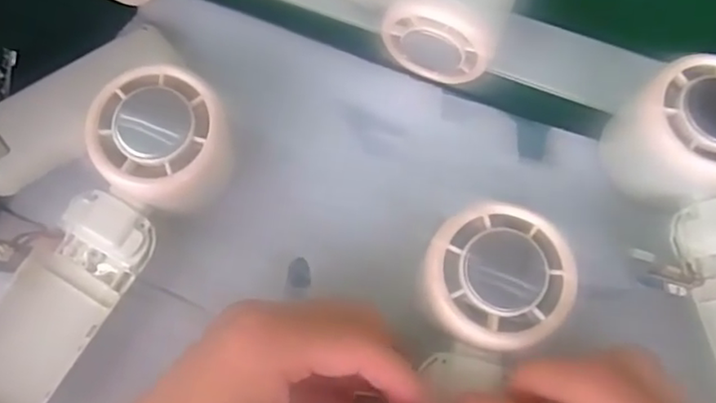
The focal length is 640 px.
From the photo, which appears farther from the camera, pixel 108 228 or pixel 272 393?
pixel 108 228

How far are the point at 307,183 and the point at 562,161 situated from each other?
125mm

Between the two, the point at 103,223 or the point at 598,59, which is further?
the point at 598,59

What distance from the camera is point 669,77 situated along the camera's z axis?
0.903 feet

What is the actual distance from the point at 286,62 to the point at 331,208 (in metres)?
0.079

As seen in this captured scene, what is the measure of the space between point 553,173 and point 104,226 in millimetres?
208

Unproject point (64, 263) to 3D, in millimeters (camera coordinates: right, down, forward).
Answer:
(-125, 27, 269)

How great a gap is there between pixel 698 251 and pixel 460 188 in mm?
103

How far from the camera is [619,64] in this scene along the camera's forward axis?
1.074 feet

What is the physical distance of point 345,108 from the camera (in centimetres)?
31.6

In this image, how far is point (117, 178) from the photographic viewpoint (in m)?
0.246

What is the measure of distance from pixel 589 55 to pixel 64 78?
26.2 cm

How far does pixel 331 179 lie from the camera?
1.001 ft

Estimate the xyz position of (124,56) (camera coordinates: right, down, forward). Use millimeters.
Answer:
(-113, -70, 300)

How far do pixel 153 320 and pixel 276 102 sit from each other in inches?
4.58

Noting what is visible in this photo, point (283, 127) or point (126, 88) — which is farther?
point (283, 127)

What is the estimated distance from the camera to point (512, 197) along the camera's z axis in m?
0.308

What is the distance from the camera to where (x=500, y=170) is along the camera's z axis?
0.313 meters

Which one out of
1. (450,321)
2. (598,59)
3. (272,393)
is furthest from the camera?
(598,59)

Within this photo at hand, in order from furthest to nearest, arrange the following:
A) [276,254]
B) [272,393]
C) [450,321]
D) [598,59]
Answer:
1. [598,59]
2. [276,254]
3. [450,321]
4. [272,393]

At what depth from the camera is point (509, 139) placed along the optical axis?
321 millimetres

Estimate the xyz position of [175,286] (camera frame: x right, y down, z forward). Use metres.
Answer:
(-0.081, 0.038, 0.284)

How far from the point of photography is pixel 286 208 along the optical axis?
0.301m
